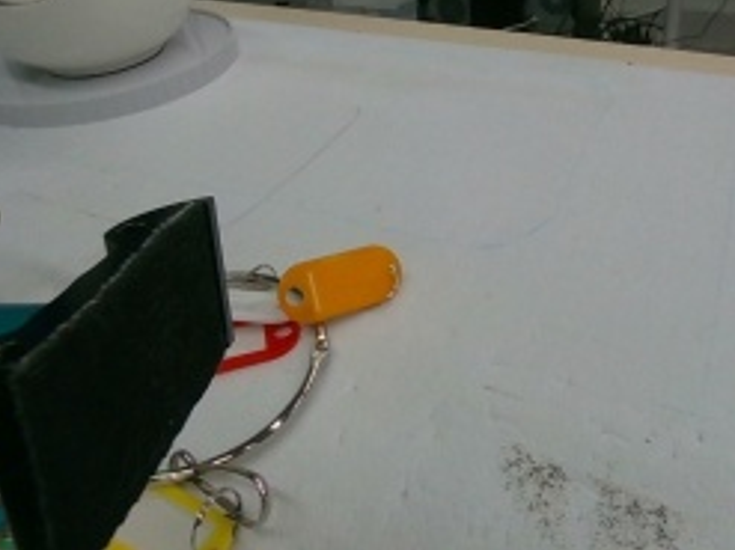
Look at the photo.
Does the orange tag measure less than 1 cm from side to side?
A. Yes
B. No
B
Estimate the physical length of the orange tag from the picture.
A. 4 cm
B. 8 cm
A
